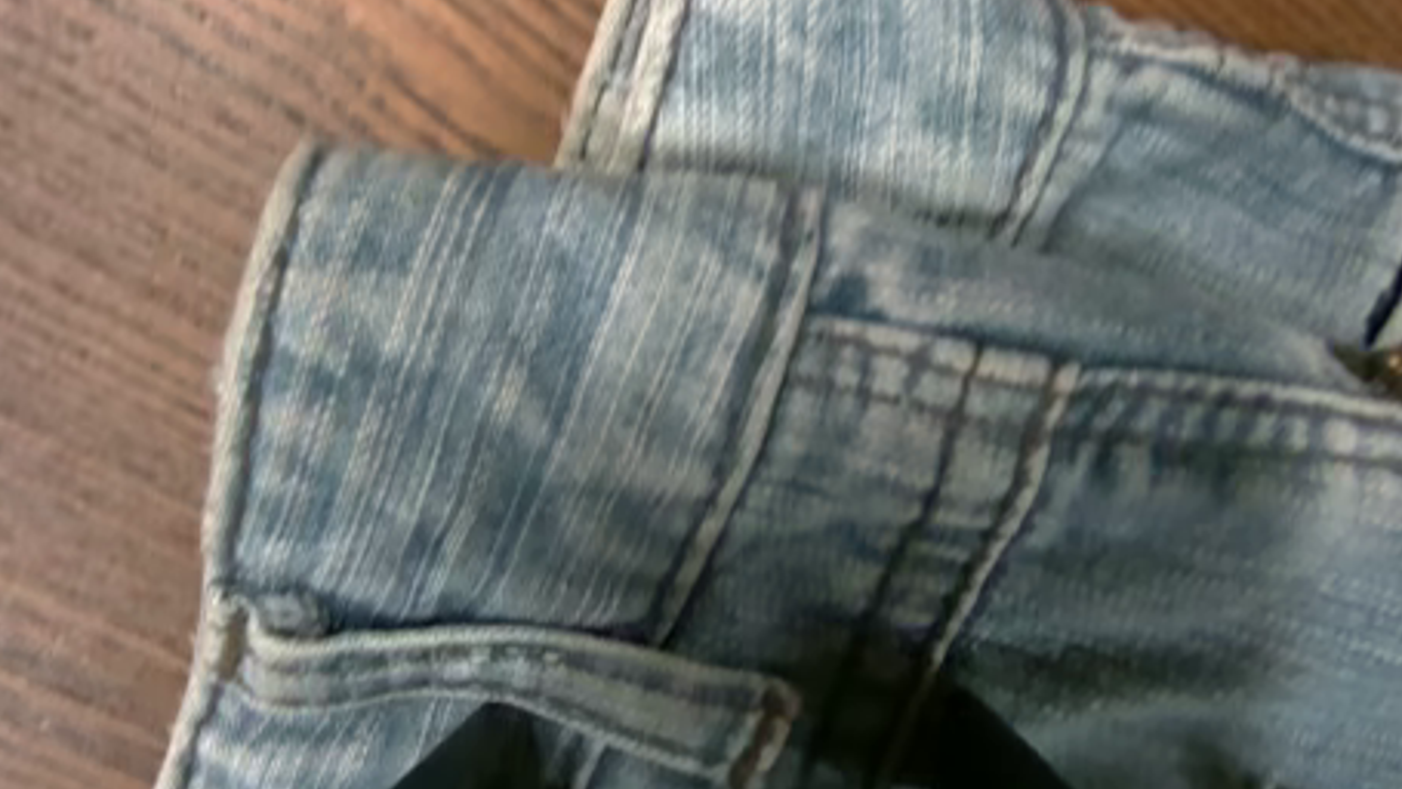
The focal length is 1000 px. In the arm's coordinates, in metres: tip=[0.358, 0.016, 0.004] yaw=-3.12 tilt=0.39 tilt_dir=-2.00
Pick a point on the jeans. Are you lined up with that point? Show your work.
Jeans: pixel (1052, 513)
Going straight down, the gripper lands at: (730, 733)
Error right in the picture ≈ 0.030 m
Error up in the picture ≈ 0.021 m
Picture right, in the arm's axes = (cos(yaw), sin(yaw)) = (cos(-3.12), sin(-3.12)) = (-1.000, -0.022)
Picture up, in the arm's axes = (-sin(yaw), cos(yaw)) = (0.022, -1.000)
Move = error right × picture right + error up × picture up = 0.030 × (-1.000, -0.022) + 0.021 × (0.022, -1.000) = (-0.030, -0.022) m
New position = tip + move = (0.358, 0.016) + (-0.030, -0.022) = (0.328, -0.006) m
Length of the move = √((-0.030)² + (-0.022)²) = 0.037 m
Lined up (within 0.02 m)? 0.037 ≥ 0.02, so no
